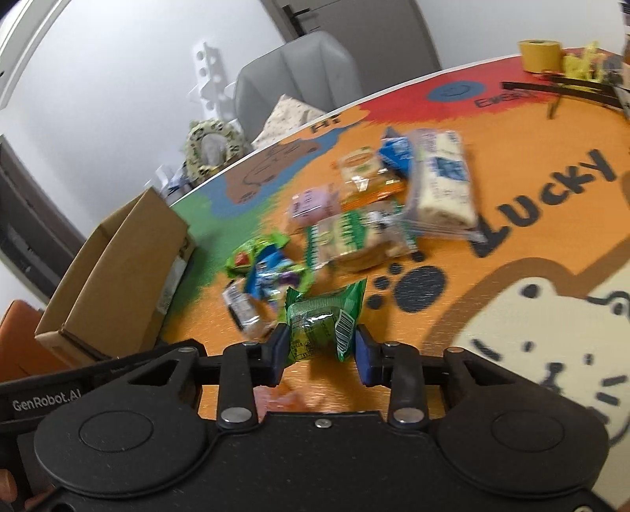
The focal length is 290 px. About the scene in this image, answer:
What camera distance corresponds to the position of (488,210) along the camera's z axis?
7.58 inches

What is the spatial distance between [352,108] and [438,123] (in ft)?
0.68

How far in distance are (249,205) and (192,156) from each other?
151.2cm

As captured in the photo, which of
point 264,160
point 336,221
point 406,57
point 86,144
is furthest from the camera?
point 86,144

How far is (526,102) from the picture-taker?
263 mm

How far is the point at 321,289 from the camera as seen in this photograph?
0.21 metres

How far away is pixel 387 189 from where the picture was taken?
0.23 metres

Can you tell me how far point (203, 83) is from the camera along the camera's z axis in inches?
58.29

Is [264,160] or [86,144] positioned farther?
[86,144]

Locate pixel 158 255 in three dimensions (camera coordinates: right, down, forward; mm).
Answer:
(-181, -5, 286)

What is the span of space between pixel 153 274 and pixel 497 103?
1.494 feet

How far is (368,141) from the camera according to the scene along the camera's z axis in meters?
0.35

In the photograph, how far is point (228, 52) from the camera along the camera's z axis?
1.45 meters

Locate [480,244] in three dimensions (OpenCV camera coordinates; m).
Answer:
(0.105, -0.011, 0.178)

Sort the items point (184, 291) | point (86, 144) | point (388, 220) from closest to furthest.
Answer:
point (388, 220) < point (184, 291) < point (86, 144)

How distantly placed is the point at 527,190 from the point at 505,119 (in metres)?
0.14

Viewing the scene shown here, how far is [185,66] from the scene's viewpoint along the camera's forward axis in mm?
1456

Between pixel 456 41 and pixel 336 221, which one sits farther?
pixel 456 41

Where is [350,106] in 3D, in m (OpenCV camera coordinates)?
(0.049, -0.280, 0.483)

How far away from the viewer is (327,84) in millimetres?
906

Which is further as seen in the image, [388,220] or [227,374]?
[388,220]

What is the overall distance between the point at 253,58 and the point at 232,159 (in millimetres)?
689

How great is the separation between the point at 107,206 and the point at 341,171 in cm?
269.9
